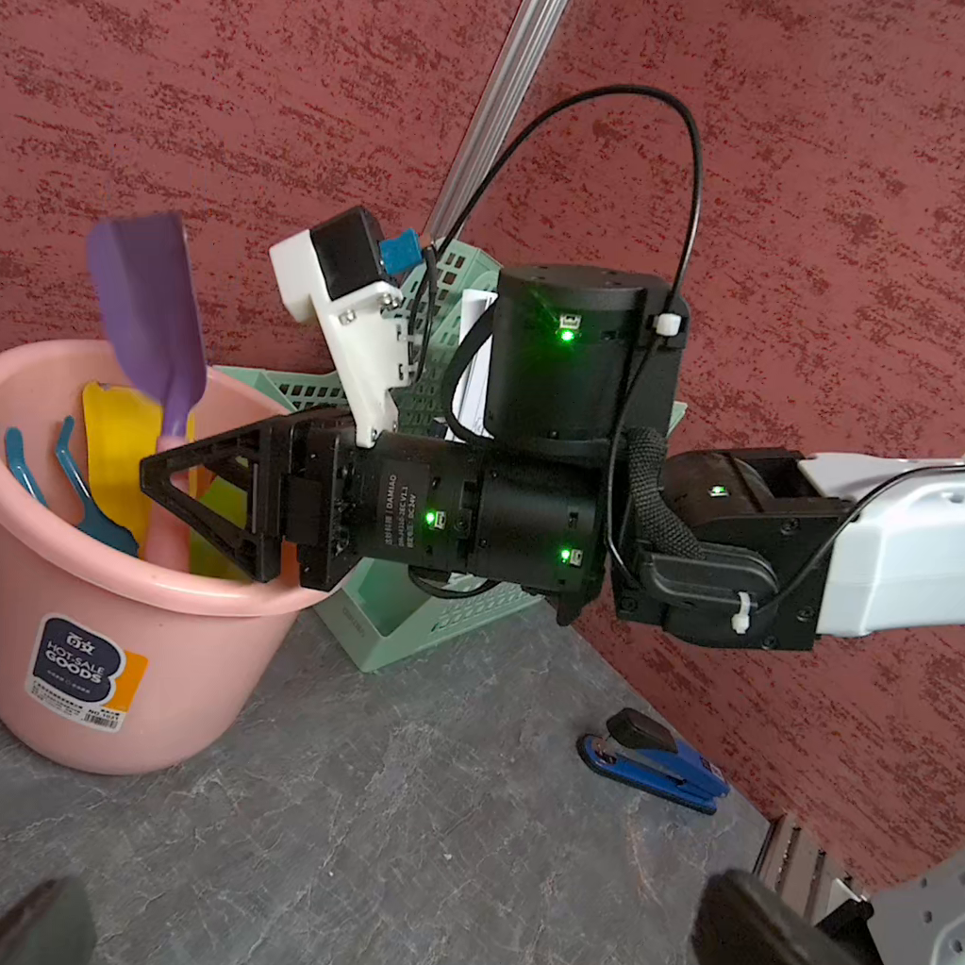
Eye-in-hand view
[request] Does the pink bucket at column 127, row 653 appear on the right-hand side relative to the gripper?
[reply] no
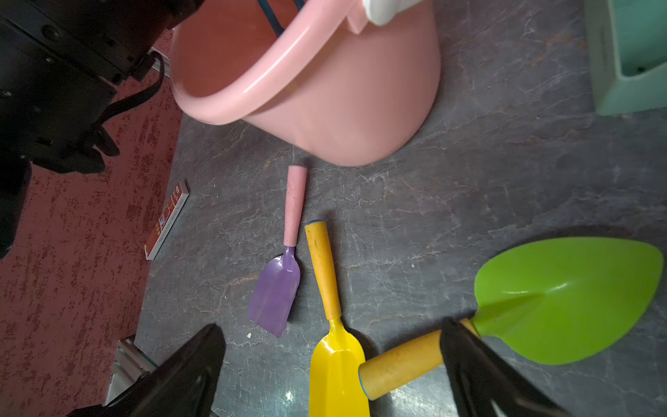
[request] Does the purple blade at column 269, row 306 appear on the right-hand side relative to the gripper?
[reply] no
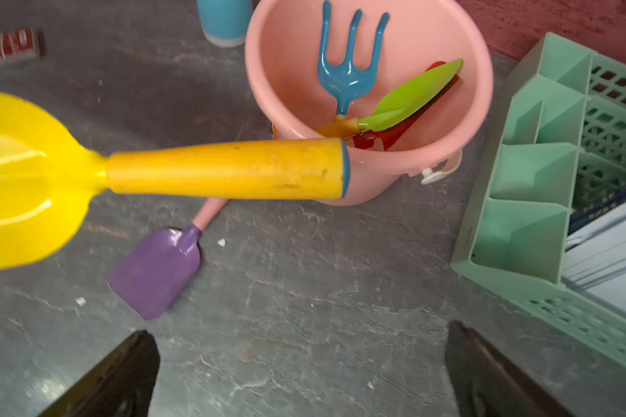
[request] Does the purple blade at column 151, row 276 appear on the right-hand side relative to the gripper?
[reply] no
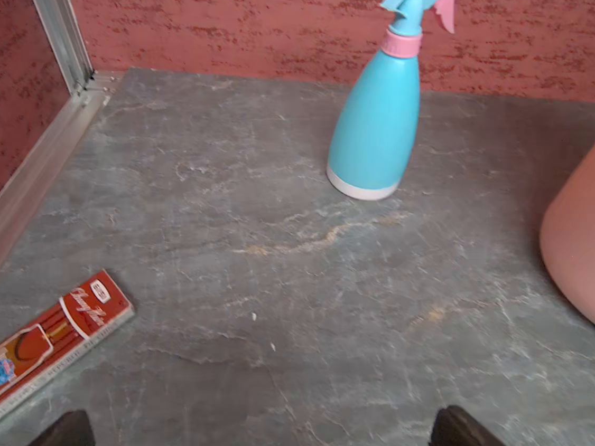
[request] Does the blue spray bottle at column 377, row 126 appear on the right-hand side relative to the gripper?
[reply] yes
